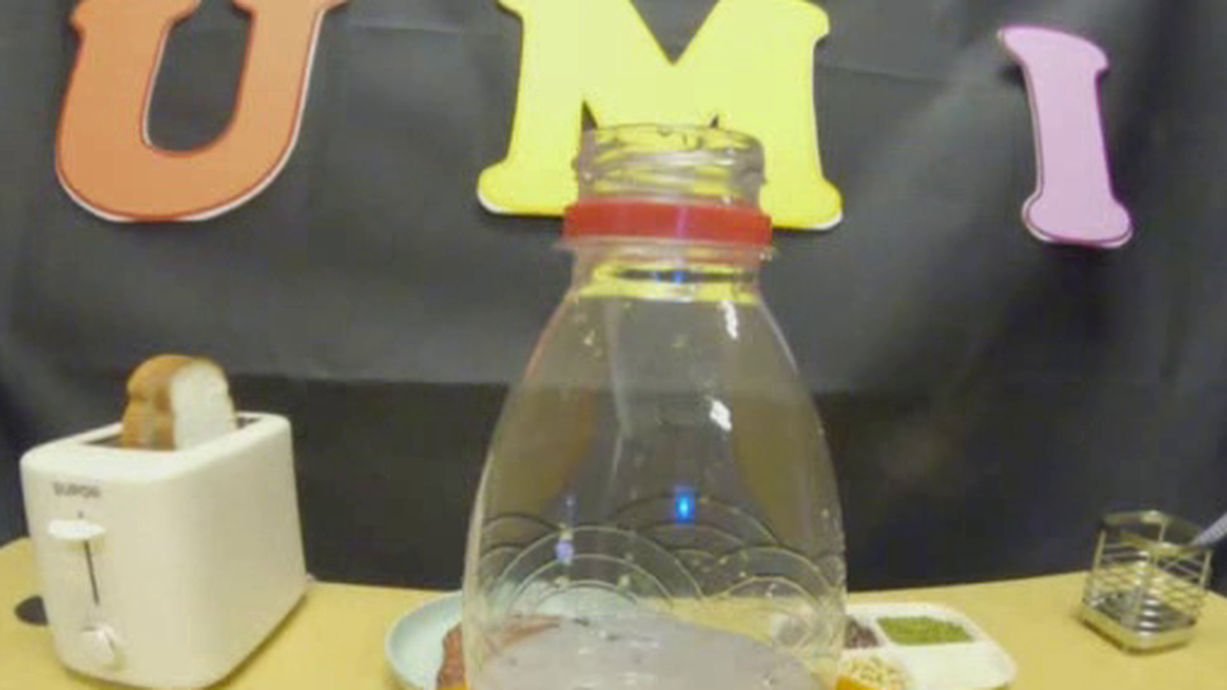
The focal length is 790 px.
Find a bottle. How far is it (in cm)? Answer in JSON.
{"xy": [654, 536], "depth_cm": 9.7}
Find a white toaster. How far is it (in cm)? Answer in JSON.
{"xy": [160, 524], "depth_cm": 37.6}
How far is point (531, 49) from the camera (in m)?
0.69
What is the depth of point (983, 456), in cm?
78.4
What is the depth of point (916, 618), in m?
0.57
